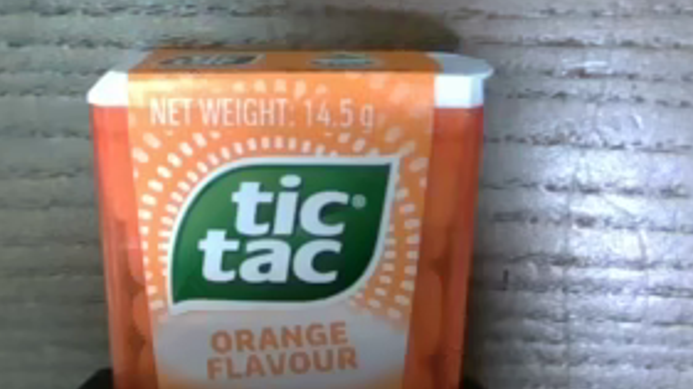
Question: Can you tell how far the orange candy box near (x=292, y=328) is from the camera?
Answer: 8 cm

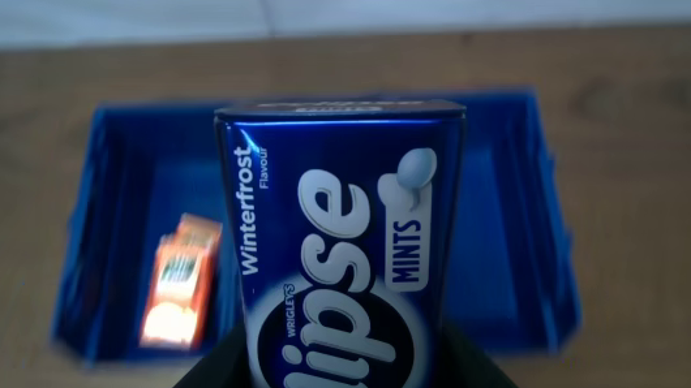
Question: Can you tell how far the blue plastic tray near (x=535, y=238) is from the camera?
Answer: 27 cm

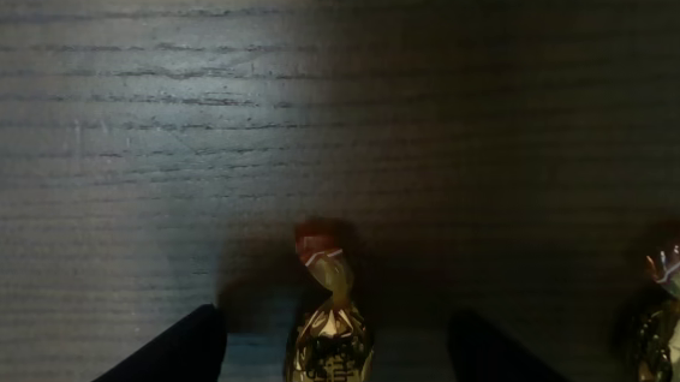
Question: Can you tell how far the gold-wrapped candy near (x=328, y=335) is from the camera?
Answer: 9 cm

